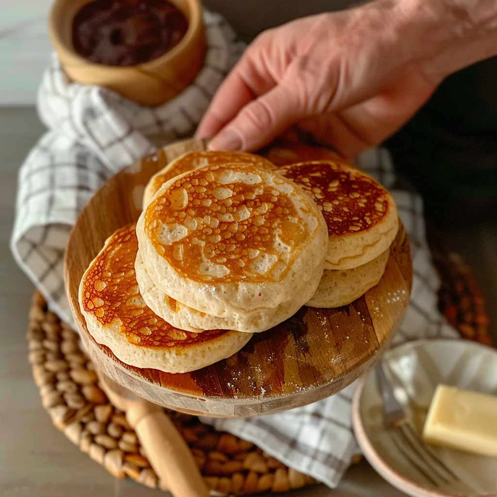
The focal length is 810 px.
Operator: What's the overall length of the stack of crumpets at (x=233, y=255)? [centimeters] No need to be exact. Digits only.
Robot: 17
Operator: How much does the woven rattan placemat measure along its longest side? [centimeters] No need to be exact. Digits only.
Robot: 32
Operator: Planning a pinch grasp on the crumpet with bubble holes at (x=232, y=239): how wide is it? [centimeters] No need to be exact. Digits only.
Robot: 10
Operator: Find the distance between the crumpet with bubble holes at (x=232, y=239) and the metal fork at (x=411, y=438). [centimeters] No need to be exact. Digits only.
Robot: 25
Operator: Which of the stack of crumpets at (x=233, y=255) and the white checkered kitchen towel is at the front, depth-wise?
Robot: stack of crumpets
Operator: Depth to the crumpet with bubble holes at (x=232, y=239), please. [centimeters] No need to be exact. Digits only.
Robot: 42
